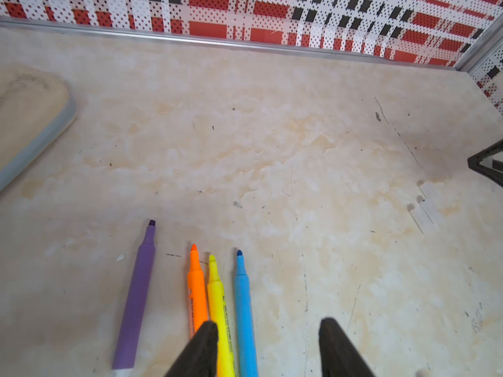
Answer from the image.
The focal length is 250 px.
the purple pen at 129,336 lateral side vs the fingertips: left
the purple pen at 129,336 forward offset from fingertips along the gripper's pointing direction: 2.5 inches
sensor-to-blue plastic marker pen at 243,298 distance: 9.1 inches
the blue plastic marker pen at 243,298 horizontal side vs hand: left
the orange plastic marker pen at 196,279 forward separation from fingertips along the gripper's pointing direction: 4.2 inches
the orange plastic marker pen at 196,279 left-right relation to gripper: left
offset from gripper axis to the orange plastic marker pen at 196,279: left by 2.6 inches and down by 3.2 inches
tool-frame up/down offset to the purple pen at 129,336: down by 3.7 inches
